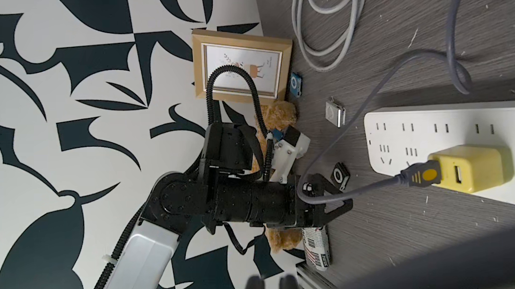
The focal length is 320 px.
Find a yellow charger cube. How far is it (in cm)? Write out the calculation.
Pixel: (475, 170)
Endpoints: (442, 174), (507, 161)
Size in the image = √((507 - 442)² + (174 - 161)²) = 66 px
Actual size ≈ 4.9 cm
Depth = focal length · actual size / size in the image = 320 · 4.9 / 66 = 23.8 cm
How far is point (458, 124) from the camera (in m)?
0.28
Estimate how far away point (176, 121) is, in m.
0.73
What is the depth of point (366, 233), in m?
0.49
